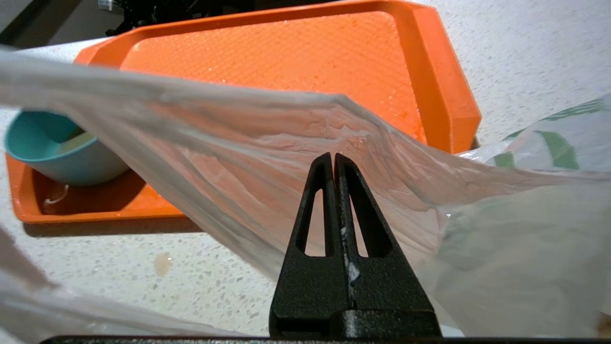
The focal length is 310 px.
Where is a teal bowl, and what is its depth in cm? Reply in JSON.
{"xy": [47, 142], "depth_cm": 30.0}
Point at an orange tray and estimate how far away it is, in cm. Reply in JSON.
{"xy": [363, 49], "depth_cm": 36.1}
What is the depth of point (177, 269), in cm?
23.3
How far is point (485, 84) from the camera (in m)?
0.32
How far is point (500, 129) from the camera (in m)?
0.28
